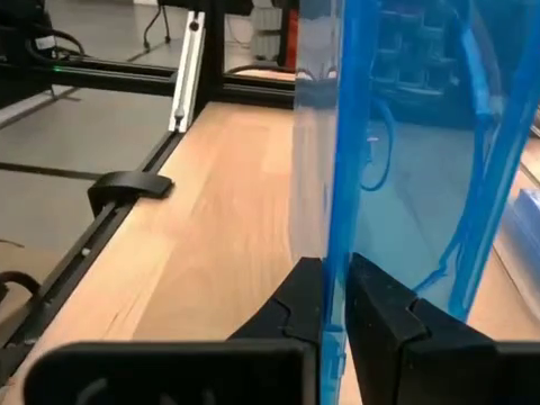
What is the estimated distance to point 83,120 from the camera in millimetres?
2498

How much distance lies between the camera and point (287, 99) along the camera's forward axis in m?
0.492

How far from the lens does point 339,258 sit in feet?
0.303

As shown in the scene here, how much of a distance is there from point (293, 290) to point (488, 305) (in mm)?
204

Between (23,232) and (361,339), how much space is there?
177.2 centimetres

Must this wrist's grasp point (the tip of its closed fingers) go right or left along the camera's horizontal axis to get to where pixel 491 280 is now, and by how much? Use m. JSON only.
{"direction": "right", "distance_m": 0.135}

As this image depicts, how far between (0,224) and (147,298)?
1698 mm

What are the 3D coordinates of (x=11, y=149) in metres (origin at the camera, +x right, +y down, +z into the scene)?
(-1.427, -0.296, 2.128)

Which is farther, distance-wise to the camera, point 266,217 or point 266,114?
point 266,114

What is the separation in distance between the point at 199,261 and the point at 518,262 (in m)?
0.224

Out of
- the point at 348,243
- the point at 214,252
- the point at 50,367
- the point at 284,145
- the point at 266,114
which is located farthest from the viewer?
the point at 266,114

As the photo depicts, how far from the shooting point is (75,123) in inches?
96.77

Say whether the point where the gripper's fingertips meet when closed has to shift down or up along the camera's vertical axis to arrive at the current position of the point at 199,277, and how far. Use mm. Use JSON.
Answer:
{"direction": "down", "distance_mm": 28}

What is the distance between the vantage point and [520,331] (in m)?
0.207

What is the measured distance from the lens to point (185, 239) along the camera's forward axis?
0.261 m

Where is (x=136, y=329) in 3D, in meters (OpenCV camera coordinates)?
(-0.070, 0.067, 0.198)

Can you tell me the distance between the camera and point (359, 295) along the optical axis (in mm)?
80

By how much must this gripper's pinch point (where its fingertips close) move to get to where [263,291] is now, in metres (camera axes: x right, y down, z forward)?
(-0.022, 0.036, 0.117)

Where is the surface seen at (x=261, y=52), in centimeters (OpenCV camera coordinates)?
(-5.2, -100.7, 246.6)

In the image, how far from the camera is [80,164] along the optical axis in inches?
79.34

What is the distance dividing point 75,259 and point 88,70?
369mm

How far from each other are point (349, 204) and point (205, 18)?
1.404 feet

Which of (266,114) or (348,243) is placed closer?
(348,243)

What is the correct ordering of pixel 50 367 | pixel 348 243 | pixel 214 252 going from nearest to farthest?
pixel 50 367 < pixel 348 243 < pixel 214 252

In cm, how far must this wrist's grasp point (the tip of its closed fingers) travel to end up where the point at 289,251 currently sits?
15.0

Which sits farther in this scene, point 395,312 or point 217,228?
point 217,228

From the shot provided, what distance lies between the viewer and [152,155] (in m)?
0.362
